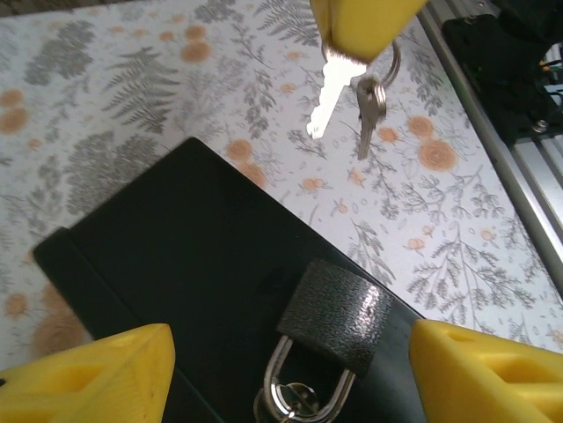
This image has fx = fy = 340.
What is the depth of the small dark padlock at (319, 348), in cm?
10.1
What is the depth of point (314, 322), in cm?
10.6
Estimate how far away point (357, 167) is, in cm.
35.8
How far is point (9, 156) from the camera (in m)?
0.387
